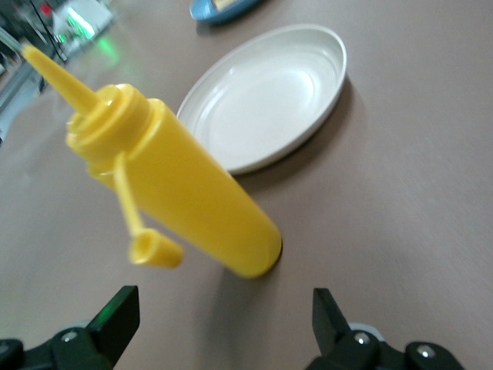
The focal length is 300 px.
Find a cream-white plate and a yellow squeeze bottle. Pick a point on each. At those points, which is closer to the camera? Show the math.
Cream-white plate: pixel (269, 100), depth ≈ 31.5 cm
Yellow squeeze bottle: pixel (185, 193), depth ≈ 14.3 cm
Depths: 14.3 < 31.5
Closer to the camera: yellow squeeze bottle
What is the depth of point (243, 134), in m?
0.31
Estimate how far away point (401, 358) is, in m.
0.10
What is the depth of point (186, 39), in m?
0.55
